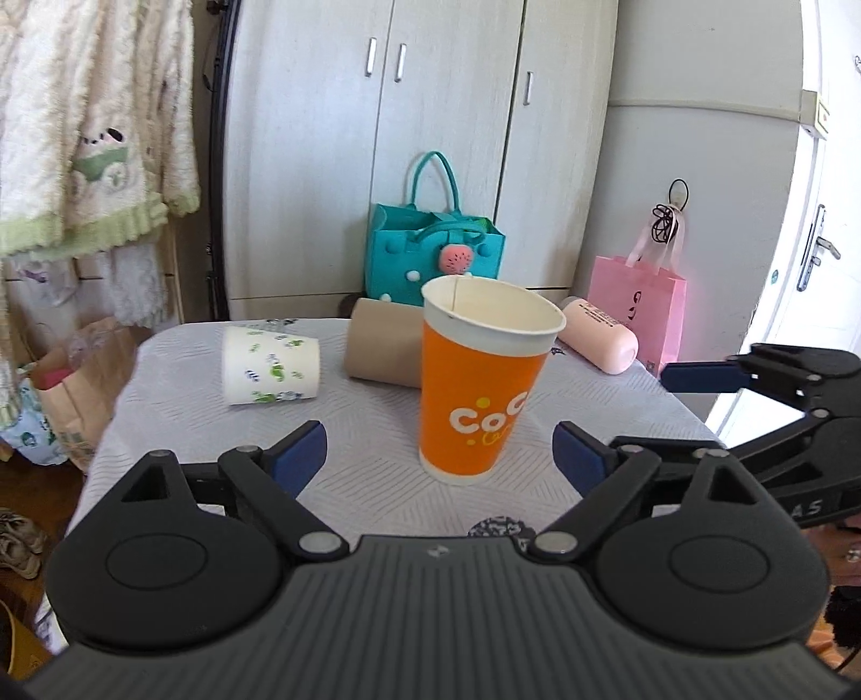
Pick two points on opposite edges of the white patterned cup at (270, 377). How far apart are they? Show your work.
Physical size: about 5.7 cm
Edges: (270, 331), (270, 403)
Size in the image = 403 - 331 = 72 px
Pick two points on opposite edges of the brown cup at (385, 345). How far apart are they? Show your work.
Physical size: about 7.1 cm
Edges: (380, 382), (392, 302)
Size in the image = sqrt((392 - 380)^2 + (382 - 302)^2) = 81 px
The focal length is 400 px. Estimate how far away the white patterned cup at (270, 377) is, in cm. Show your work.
Depth = focal length * physical size / size in the image = 400 * 5.7 / 72 = 31.7 cm
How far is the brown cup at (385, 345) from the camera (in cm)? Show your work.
Depth = focal length * physical size / size in the image = 400 * 7.1 / 81 = 35.1 cm
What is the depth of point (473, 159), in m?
0.94
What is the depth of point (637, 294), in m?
0.91
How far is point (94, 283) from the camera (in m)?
0.82
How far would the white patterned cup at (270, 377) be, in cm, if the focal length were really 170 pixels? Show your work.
Depth = focal length * physical size / size in the image = 170 * 5.7 / 72 = 13.5 cm
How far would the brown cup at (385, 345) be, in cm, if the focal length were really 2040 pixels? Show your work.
Depth = focal length * physical size / size in the image = 2040 * 7.1 / 81 = 178.8 cm
